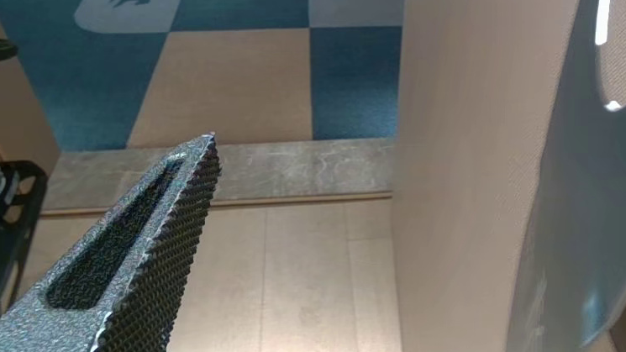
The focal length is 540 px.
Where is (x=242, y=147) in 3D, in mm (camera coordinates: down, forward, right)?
(-83, 1599, -202)

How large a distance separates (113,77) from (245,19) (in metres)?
0.566

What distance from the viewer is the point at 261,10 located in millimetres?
2254

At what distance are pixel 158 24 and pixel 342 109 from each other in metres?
0.923

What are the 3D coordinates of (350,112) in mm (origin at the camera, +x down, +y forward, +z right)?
(-200, 1717, 119)

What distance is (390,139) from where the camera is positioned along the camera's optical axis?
1579 millimetres

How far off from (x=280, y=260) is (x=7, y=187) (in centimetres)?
68.9

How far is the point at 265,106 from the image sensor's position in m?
1.761

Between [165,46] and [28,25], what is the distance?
605mm

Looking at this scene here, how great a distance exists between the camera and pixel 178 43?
2084 mm

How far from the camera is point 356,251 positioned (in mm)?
1303

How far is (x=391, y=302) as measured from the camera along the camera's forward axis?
1189 millimetres

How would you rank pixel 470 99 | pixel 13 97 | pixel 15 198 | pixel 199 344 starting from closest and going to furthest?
pixel 470 99, pixel 15 198, pixel 199 344, pixel 13 97

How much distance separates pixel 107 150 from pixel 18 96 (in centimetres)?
26.3

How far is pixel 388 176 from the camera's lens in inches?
57.64

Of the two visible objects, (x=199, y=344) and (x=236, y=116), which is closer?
(x=199, y=344)

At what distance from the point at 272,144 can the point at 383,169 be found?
335 mm

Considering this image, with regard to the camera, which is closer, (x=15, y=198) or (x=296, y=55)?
(x=15, y=198)

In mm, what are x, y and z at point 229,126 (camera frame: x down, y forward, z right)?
(-151, 1694, -252)

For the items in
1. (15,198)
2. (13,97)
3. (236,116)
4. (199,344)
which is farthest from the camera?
(236,116)

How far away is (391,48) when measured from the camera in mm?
1994

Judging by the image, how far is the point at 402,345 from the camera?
1092 mm

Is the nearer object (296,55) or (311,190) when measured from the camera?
(311,190)
